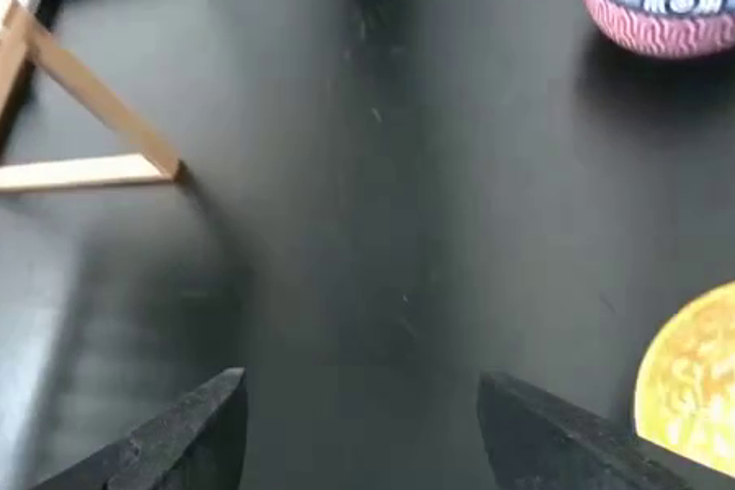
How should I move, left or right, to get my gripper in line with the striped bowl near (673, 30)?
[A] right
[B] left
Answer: A
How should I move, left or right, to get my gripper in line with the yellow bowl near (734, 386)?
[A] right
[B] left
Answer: A
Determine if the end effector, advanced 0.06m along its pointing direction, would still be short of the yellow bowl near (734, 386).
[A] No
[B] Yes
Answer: B
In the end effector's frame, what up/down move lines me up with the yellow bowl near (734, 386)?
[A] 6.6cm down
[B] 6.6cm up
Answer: A
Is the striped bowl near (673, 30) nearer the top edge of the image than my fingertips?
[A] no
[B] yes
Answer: B
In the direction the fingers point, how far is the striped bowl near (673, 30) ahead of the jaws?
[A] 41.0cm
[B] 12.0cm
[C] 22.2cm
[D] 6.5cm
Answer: C
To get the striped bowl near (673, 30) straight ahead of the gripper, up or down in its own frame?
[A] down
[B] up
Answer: B
